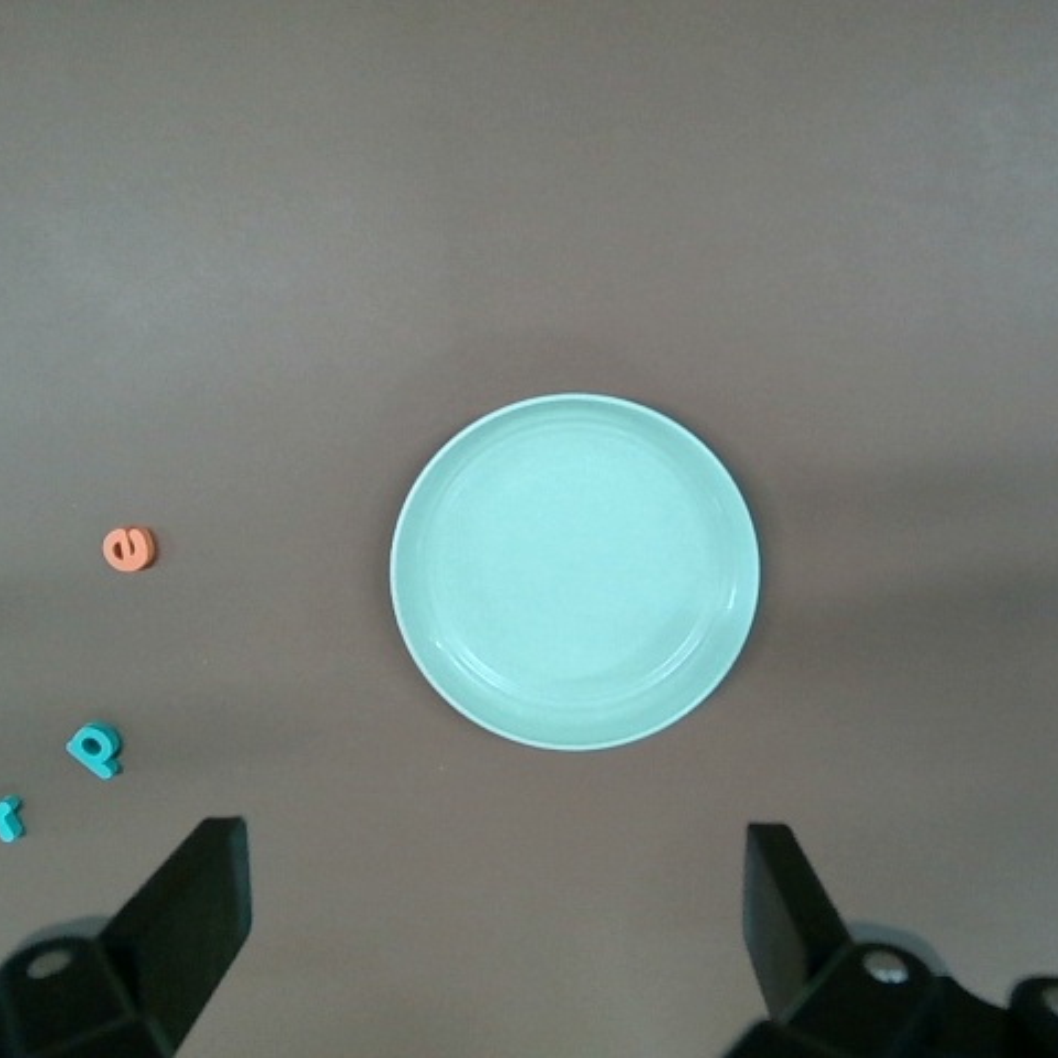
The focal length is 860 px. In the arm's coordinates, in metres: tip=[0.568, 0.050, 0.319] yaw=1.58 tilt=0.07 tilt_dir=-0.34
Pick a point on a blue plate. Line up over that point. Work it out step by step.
Blue plate: pixel (578, 567)
Spot straight below the gripper: (549, 534)
Error right in the picture ≈ 0.016 m
Error up in the picture ≈ -0.019 m
Picture right, in the arm's axes = (cos(yaw), sin(yaw)) = (cos(1.58), sin(1.58)) = (-0.009, 1.000)
Picture up, in the arm's axes = (-sin(yaw), cos(yaw)) = (-1.000, -0.009)
Move = error right × picture right + error up × picture up = 0.016 × (-0.009, 1.000) + (-0.019) × (-1.000, -0.009) = (0.019, 0.016) m
New position = tip + move = (0.568, 0.050) + (0.019, 0.016) = (0.587, 0.066) m
Length of the move = √(0.019² + 0.016²) = 0.025 m
Lined up before moving (within 0.02 m)? 0.025 ≥ 0.02, so no
